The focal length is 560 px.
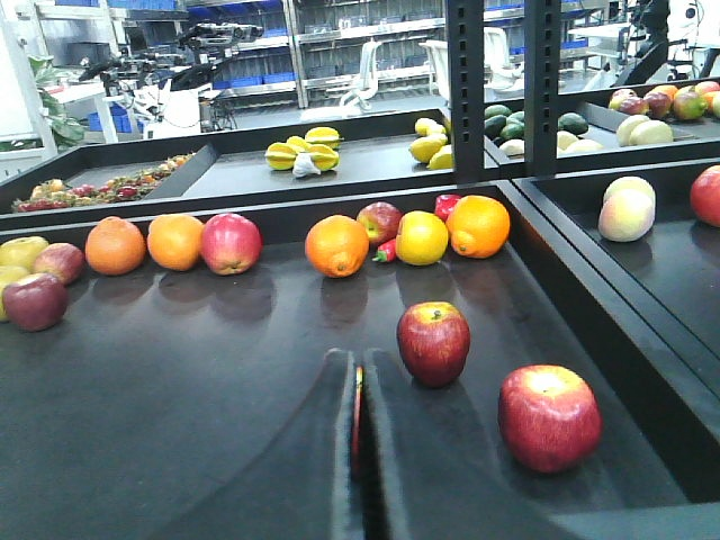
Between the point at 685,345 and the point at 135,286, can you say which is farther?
the point at 135,286

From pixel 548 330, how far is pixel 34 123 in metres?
1.598

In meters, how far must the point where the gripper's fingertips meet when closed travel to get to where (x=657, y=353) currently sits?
0.428

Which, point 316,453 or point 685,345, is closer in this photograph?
point 316,453

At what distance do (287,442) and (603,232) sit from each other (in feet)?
2.788

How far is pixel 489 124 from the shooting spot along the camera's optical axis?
4.805 ft

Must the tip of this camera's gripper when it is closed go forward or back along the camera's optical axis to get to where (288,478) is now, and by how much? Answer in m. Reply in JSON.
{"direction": "back", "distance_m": 0.050}

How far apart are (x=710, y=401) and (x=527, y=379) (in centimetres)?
12.6

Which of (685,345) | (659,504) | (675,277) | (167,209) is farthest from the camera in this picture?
(167,209)

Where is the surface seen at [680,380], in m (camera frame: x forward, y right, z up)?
(0.430, 0.248, -0.097)

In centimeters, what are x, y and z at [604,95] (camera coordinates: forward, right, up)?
(166.6, 73.7, 47.5)

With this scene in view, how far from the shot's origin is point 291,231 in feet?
3.256

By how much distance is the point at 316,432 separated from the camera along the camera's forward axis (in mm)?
83

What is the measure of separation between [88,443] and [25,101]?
141.6 centimetres

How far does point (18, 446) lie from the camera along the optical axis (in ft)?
1.808

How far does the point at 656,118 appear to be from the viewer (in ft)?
4.990

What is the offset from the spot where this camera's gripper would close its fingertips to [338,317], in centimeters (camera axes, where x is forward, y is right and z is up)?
(60.2, -2.5, -5.3)

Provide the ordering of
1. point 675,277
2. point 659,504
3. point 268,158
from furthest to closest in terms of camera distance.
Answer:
point 268,158 > point 675,277 > point 659,504

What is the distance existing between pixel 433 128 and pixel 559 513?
1.271m

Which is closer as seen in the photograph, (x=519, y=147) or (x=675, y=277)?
(x=675, y=277)

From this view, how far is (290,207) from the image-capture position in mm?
976

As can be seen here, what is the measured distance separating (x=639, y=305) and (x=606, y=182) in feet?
1.527

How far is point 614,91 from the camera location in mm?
1665

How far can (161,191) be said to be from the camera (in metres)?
1.291

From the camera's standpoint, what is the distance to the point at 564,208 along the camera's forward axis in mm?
965

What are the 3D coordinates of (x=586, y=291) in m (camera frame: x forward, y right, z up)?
(0.583, 0.240, -0.039)

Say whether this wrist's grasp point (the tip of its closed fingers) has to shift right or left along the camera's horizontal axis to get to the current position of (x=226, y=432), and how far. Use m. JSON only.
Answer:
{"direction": "left", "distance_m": 0.125}
